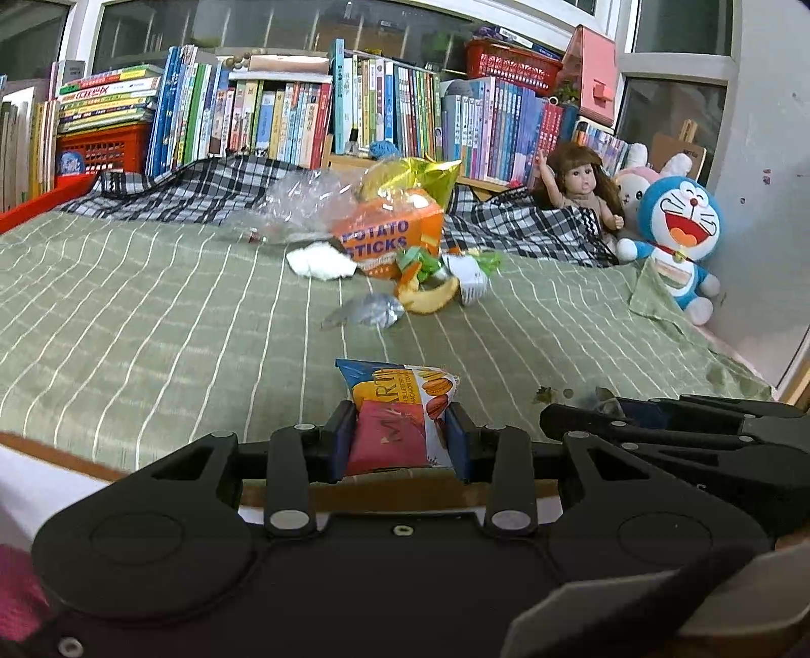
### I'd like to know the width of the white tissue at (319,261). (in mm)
About 38 mm, judging by the image.

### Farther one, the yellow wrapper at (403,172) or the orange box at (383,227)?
The more distant is the yellow wrapper.

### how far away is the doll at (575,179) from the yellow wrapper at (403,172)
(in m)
Just about 0.402 m.

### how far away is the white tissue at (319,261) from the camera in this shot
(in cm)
Roughly 35.5 cm from the viewpoint.

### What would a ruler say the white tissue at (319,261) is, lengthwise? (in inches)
It measures roughly 2.3 in.

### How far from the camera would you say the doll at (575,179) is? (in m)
0.643 m from the camera.

